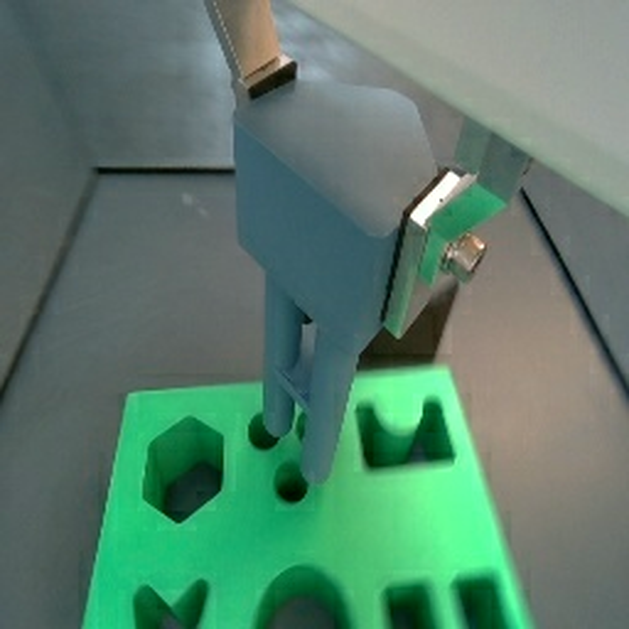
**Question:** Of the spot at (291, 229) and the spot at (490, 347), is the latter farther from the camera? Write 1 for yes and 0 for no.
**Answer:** 1

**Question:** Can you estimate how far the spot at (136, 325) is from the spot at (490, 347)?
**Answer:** 326 mm

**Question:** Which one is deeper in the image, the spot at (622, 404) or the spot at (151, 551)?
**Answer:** the spot at (622, 404)

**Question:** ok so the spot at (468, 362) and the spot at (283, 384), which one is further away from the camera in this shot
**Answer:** the spot at (468, 362)

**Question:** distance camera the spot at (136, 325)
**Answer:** 352 mm

